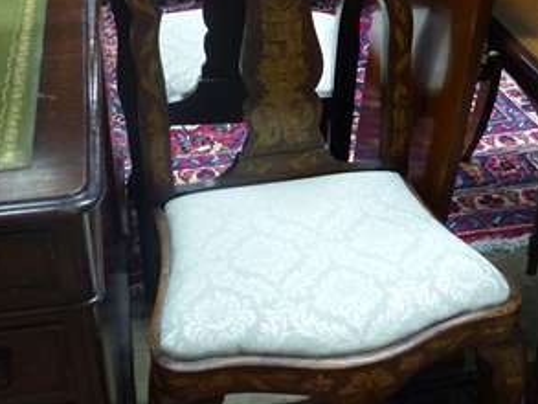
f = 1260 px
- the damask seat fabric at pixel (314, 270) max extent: 44 cm
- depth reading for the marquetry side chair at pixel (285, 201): 192 cm
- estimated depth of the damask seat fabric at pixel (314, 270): 176 cm
